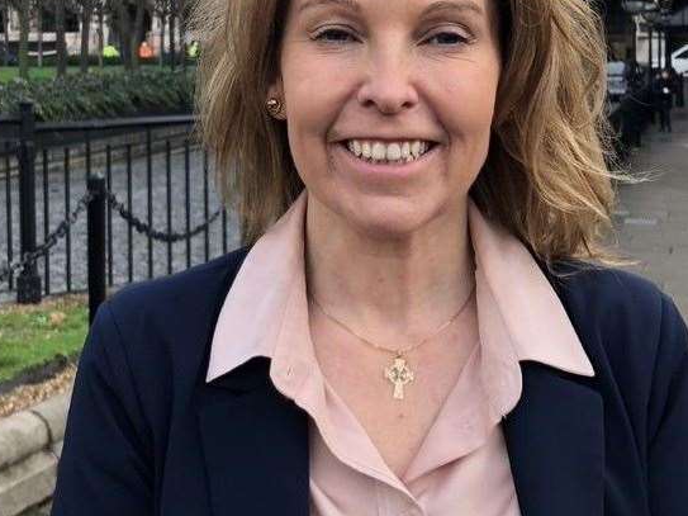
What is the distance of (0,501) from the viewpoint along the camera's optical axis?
418 cm

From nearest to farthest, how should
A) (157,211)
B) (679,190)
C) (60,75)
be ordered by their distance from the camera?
1. (157,211)
2. (679,190)
3. (60,75)

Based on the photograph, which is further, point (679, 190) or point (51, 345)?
point (679, 190)

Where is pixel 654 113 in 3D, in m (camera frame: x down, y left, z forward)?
(-3.19, -6.86, 28.70)

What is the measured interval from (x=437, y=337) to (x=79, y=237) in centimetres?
944

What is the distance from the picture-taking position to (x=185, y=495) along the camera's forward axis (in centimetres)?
153

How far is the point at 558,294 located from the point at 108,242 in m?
6.10

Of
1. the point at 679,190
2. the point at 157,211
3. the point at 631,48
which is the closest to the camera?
the point at 157,211

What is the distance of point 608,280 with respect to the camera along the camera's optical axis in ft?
5.56

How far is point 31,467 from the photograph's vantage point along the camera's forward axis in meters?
4.42

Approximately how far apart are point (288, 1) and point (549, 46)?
1.15 feet

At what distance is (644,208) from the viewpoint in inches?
542

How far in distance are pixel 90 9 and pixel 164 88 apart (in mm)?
6770

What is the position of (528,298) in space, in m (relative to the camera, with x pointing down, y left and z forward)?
(0.05, -0.23, 1.63)

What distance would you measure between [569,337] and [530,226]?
222 millimetres

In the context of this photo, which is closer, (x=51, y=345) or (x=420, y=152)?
(x=420, y=152)

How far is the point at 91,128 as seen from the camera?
669 cm

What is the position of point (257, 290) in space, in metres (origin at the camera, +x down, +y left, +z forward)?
(0.04, 0.11, 1.63)

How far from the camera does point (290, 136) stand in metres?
1.63

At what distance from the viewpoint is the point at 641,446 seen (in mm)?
1599

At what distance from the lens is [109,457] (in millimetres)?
1571

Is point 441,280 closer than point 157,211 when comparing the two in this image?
Yes

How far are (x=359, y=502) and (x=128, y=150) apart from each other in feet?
20.2
